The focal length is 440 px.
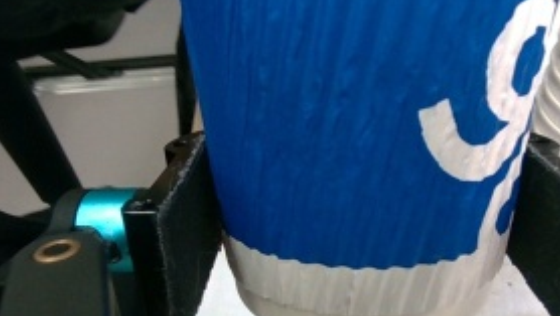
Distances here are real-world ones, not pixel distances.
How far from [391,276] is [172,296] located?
41 millimetres

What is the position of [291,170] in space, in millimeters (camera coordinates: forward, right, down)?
(74, 2, 2)

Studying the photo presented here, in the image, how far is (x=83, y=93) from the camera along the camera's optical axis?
1.681 metres

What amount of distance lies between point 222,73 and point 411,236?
43 millimetres

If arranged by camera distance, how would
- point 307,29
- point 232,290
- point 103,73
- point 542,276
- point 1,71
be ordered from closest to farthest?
1. point 307,29
2. point 542,276
3. point 232,290
4. point 1,71
5. point 103,73

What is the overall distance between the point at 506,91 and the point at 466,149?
0.011 metres

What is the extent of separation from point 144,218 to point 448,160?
2.05 inches

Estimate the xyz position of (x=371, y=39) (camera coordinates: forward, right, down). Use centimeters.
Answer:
(6.2, 1.3, -1.7)

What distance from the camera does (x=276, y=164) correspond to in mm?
75

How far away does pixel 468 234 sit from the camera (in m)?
0.078

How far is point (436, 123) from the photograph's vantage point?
67mm

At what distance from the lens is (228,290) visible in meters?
0.249

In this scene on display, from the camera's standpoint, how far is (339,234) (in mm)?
78

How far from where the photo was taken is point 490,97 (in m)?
0.066

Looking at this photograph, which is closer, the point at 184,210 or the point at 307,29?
the point at 307,29

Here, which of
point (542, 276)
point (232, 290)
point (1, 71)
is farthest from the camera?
point (1, 71)

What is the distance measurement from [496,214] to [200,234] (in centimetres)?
6.0

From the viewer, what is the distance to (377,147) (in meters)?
0.069

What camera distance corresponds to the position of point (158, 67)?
67.18 inches

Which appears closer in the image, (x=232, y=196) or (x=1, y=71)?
(x=232, y=196)

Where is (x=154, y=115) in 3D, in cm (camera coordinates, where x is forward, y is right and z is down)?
(153.3, -41.9, -14.1)

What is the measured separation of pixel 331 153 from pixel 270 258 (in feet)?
0.087
